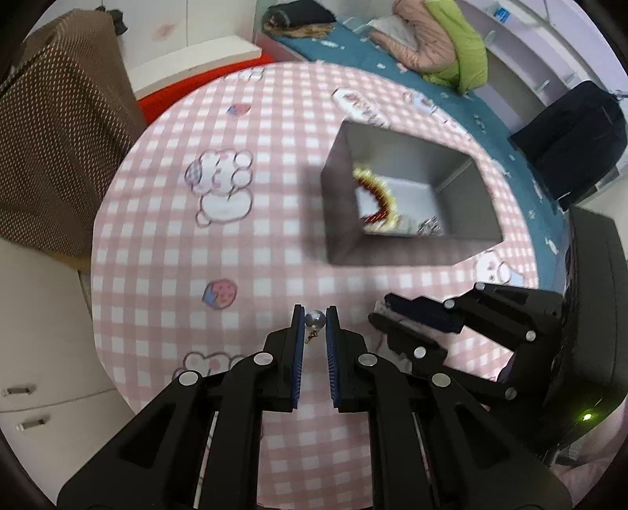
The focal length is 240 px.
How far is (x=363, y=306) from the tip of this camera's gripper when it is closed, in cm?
6.6

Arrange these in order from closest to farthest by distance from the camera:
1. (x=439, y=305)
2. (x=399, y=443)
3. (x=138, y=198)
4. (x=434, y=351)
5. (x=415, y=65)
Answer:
(x=399, y=443) → (x=434, y=351) → (x=439, y=305) → (x=138, y=198) → (x=415, y=65)

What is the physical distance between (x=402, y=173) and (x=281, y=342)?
0.667 feet

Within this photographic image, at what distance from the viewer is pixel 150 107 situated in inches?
26.05

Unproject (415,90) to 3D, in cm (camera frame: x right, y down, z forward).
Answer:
(46.5, -75.2, 85.9)

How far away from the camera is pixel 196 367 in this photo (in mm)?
142

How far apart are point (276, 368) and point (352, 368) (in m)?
0.027

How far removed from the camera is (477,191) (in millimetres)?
188

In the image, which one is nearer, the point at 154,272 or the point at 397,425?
the point at 397,425

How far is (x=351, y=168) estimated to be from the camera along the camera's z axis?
13.9 centimetres

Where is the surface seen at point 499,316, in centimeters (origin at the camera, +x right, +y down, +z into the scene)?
(11.4, 4.0, 11.2)

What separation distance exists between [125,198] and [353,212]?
200mm

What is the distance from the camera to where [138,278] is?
0.494 ft

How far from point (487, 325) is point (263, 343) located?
0.495 feet

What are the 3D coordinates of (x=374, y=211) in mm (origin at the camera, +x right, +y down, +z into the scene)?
(54, -37, 213)

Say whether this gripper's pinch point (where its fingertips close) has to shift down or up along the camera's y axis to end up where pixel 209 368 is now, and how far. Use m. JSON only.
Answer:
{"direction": "down", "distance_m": 0.047}

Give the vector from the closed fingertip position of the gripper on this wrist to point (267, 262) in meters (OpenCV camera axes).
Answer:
(-0.036, -0.027, 0.049)

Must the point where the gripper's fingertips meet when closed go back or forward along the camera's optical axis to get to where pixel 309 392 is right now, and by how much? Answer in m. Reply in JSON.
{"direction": "forward", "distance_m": 0.023}

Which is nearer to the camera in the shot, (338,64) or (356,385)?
(356,385)

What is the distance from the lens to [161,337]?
0.466 ft

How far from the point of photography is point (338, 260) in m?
0.177

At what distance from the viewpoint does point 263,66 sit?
26.3 cm

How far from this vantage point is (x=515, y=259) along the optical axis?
0.250m

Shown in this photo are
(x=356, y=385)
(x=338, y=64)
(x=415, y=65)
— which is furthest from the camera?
(x=415, y=65)

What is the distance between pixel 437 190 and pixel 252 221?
0.205 m

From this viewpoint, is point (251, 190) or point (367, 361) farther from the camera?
point (251, 190)

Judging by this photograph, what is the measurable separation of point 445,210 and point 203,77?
3.403 feet
